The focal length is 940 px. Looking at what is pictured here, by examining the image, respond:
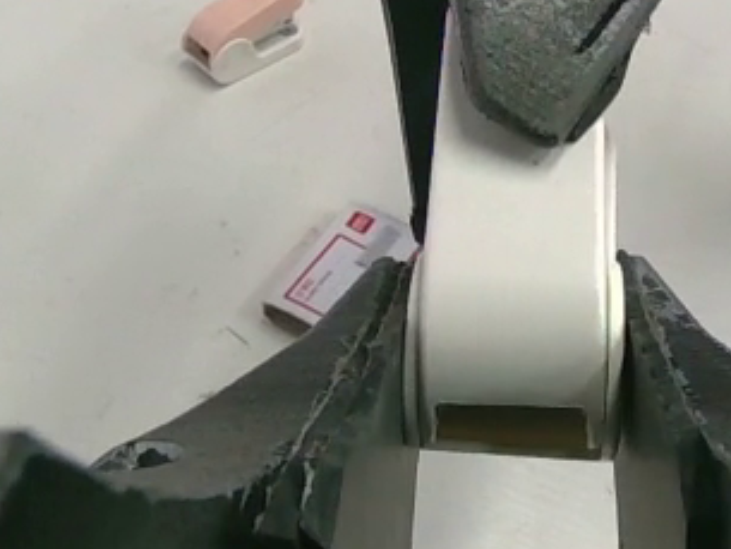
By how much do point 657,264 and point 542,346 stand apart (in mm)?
344

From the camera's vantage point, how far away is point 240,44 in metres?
0.47

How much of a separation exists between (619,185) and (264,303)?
191 millimetres

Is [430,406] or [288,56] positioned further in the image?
[288,56]

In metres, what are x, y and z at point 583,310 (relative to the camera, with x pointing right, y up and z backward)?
(0.026, -0.004, -0.113)

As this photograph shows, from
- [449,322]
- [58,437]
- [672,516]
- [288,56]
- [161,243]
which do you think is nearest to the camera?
[672,516]

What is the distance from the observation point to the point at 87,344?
0.39 metres

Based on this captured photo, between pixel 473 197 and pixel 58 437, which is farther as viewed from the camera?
pixel 58 437

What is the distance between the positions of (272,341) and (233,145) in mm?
113

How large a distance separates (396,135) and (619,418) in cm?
36.6

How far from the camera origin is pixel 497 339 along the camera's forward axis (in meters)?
0.11

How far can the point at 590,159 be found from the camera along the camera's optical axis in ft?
0.39

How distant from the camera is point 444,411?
120 millimetres

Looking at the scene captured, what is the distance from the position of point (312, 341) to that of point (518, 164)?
34 mm

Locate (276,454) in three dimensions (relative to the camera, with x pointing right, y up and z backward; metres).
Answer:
(-0.007, -0.014, -0.078)

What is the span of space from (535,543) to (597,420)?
0.25m

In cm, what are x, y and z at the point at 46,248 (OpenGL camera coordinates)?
(-13.1, 1.2, -41.8)

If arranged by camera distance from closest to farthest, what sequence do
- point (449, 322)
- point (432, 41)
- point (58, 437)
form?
point (449, 322) → point (432, 41) → point (58, 437)

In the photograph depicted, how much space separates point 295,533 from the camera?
0.234 ft

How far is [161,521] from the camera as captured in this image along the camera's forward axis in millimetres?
48

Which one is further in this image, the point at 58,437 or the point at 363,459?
the point at 58,437

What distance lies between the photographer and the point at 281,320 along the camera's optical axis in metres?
0.40

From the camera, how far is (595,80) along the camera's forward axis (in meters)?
0.12
